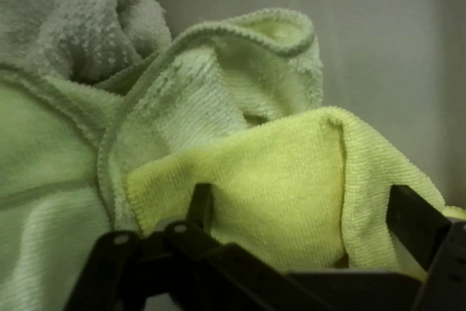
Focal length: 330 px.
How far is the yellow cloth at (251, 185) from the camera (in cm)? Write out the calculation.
Physical span ≈ 15.2 cm
Edges: (127, 179), (440, 196)
Span in the image = √((440 - 127)² + (196 - 179)²) = 313 px
Depth = focal length · physical span / span in the image = 330 · 15.2 / 313 = 16.0 cm
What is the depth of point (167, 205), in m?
0.16
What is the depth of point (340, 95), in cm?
17.9
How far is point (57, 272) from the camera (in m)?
0.14
